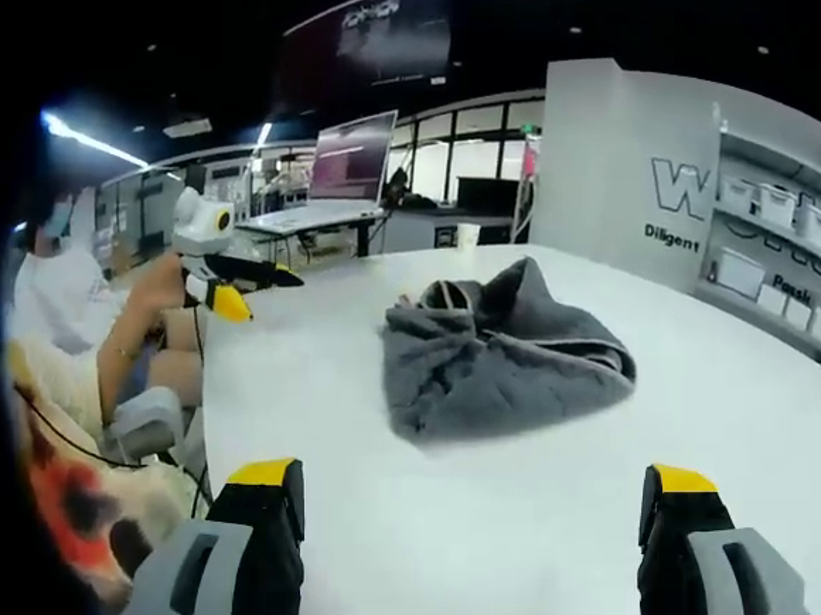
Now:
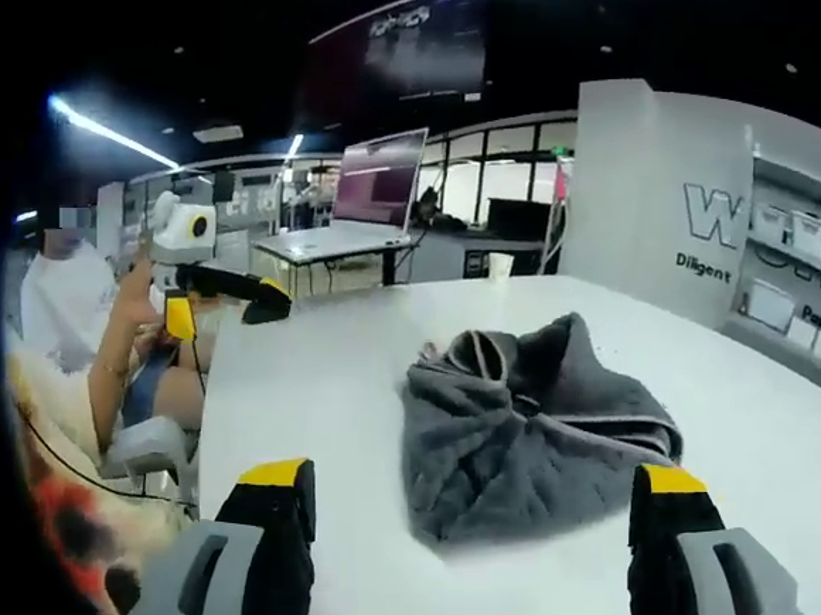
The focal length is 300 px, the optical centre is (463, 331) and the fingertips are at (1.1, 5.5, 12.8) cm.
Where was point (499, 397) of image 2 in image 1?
[463, 322]
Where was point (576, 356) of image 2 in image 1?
[531, 293]
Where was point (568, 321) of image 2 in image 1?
[523, 265]
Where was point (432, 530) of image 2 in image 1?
[411, 423]
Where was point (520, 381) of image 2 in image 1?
[485, 318]
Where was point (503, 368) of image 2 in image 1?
[468, 306]
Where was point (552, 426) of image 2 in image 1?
[510, 342]
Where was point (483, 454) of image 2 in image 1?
[453, 367]
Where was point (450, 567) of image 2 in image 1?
[429, 456]
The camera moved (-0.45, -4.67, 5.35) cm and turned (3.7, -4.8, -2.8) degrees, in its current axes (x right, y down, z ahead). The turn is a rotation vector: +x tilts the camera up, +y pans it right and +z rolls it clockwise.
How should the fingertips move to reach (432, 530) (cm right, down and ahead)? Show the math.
Same point in image 1: (411, 423)
Lens distortion: too large to triangulate
Depth by eye ~ 16.3 cm
Right of the camera ~ -2.0 cm
Down from the camera ~ 13.0 cm
Offset = (right, down, depth) - fingertips = (-2.0, 13.0, 16.3) - (1.1, 5.5, 12.8) = (-3.1, 7.5, 3.5) cm
If I closed now, would that point be between the fingertips? no
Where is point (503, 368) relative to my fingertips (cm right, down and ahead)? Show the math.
Same point in image 1: (468, 306)
Lens distortion: small
Without the rotation = (468, 306) rotated by (-3.7, 4.8, 2.8) degrees = (494, 326)
Parallax in y = 326 - 368 = -42 px
Pixels from centre = 326 - 331 = -5 px
Depth = (focal length * move down - pixels from centre * move ahead) / parallax = (300 * (-4.67) - (-5) * 5.35) / (-42) = (-1401 - (-26.75)) / (-42) = -1374.25 / (-42) = 32.7 cm
Right of the camera = (x - centre x) * depth / focal length = (503 - 463) * 32.7 / 300 = 4.4 cm
Down from the camera = (y - centre y) * depth / focal length = (368 - 331) * 32.7 / 300 = 4.0 cm
Offset = (right, down, depth) - fingertips = (4.4, 4.0, 32.7) - (1.1, 5.5, 12.8) = (3.3, -1.5, 19.9) cm
If I closed now, would that point be between the fingertips? no
